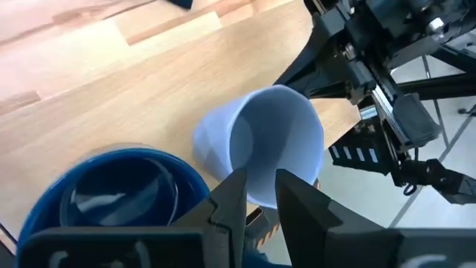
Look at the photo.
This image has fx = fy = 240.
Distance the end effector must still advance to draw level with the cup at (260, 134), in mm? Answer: 132 millimeters.
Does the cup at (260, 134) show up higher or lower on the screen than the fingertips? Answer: Higher.
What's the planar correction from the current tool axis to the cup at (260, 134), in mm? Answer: Right: 10 millimeters; down: 25 millimeters.
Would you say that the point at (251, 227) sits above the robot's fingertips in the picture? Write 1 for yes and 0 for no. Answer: 0.
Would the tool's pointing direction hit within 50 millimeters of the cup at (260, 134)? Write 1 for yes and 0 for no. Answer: 1
